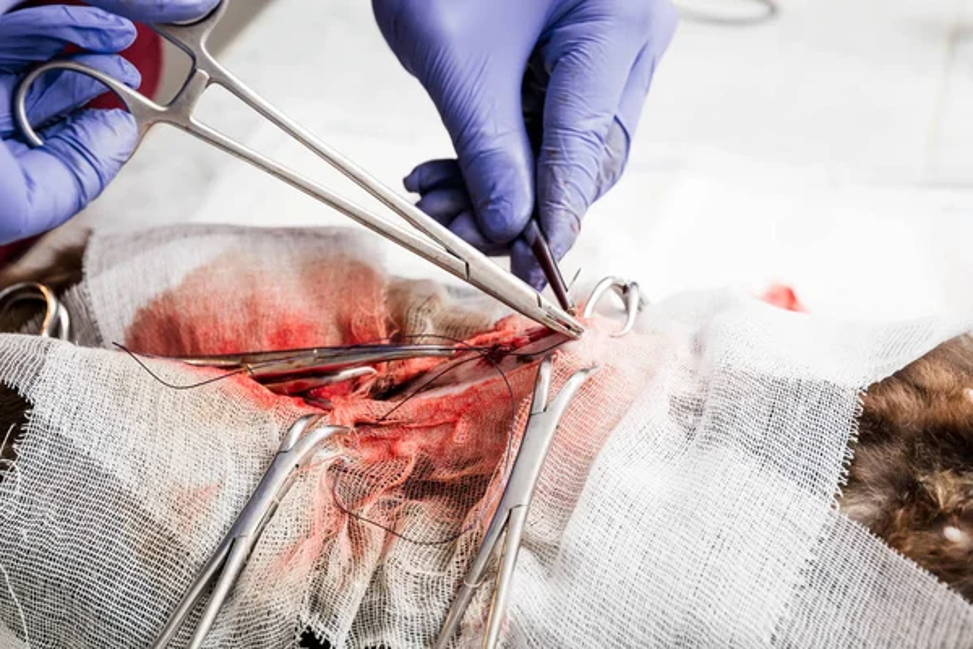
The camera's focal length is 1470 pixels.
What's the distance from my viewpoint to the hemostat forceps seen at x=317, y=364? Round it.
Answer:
I'd say 0.41 m.
